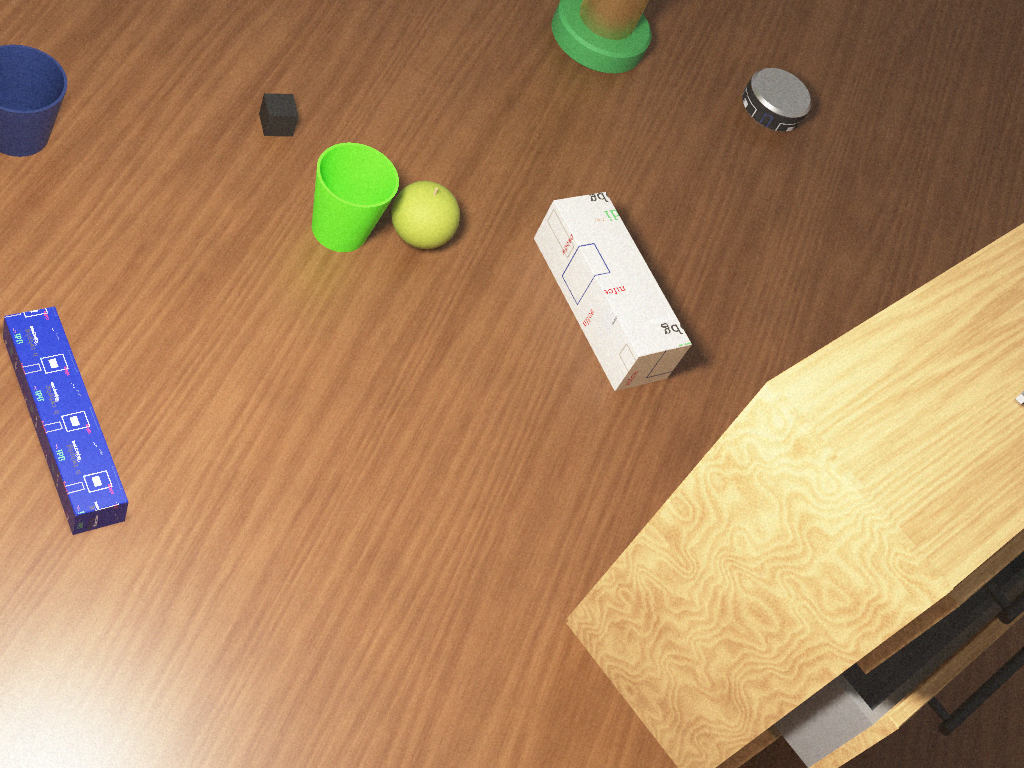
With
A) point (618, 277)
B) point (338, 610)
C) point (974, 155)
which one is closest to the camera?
point (338, 610)

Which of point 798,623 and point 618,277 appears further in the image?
point 618,277

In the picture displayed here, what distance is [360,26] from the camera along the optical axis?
1663mm

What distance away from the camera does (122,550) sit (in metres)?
1.218

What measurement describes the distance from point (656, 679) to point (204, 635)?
39.5 centimetres

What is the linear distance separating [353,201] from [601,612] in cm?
52.1

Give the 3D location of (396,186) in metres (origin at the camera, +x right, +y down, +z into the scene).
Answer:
(-0.117, -0.200, 1.422)

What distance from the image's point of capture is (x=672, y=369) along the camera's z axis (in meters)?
1.500

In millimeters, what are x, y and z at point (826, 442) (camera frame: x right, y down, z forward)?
(219, 41, 977)

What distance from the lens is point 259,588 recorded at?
123.8 centimetres

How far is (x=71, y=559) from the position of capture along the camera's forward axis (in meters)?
1.199

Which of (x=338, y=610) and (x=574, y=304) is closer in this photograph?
(x=338, y=610)

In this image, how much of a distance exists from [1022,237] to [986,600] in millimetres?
338

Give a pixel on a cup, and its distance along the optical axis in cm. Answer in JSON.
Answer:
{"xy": [355, 185], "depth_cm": 147.4}

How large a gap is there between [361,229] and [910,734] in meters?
0.740

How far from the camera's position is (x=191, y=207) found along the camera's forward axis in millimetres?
1441

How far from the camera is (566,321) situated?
4.973 ft

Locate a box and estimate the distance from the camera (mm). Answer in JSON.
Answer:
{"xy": [611, 291], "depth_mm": 1467}

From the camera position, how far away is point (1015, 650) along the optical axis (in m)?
1.465
